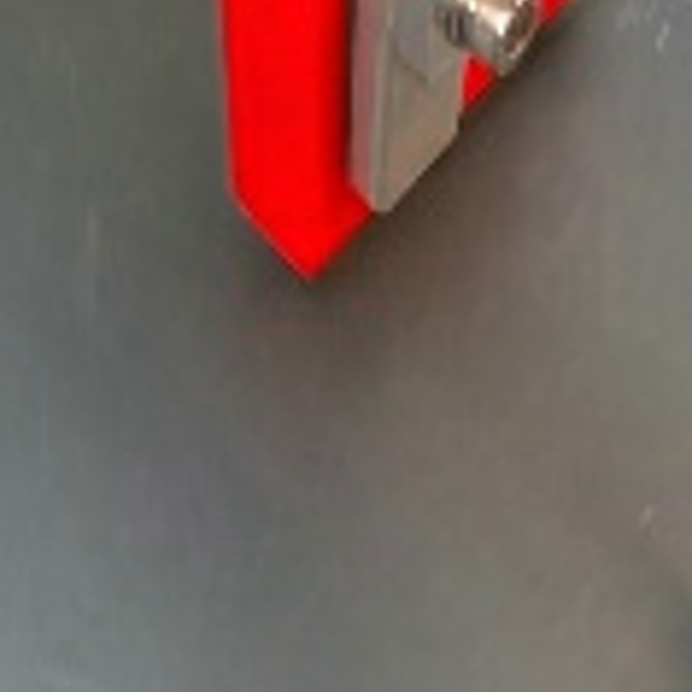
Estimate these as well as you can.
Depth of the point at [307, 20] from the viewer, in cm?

12.5 centimetres

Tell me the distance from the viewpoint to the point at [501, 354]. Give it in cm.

16.1 centimetres

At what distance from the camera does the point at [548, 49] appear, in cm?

19.5 centimetres

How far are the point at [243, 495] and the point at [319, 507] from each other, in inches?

0.5 inches

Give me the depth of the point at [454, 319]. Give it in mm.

163 millimetres

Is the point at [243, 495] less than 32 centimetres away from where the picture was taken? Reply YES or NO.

YES

